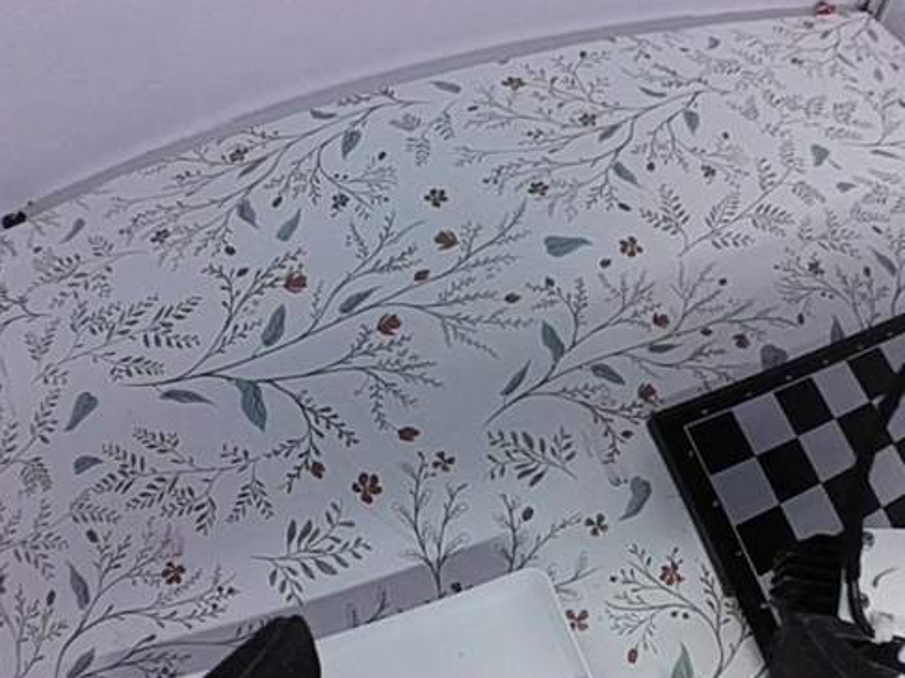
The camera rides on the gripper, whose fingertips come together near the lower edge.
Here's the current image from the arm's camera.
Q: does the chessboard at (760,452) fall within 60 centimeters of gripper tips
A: Yep.
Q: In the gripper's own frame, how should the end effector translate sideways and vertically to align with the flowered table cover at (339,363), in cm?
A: left 12.6, then down 8.8
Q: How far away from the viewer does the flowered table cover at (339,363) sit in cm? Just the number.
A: 37.4
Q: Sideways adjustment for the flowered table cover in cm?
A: left 12.6
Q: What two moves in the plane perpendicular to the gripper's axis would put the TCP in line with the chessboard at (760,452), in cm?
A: right 12.4, then down 12.3
